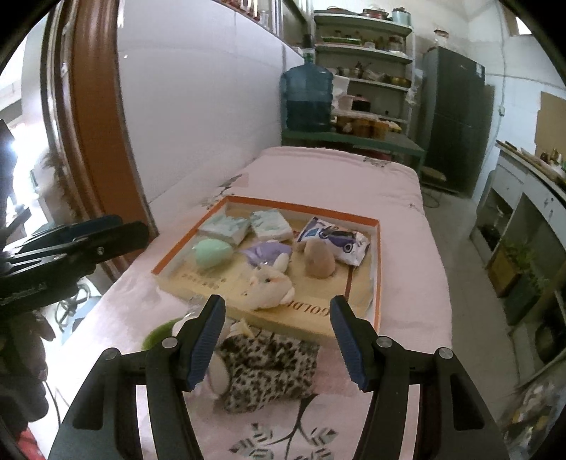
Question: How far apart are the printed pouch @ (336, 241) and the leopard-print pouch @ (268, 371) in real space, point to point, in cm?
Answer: 20.1

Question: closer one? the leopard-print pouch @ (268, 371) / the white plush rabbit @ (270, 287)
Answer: leopard-print pouch

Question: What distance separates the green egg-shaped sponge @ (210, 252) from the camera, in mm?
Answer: 296

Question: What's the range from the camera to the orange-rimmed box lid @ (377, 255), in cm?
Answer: 29.9

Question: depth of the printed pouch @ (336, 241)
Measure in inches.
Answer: 12.0

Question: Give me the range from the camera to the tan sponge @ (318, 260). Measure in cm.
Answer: 28.0

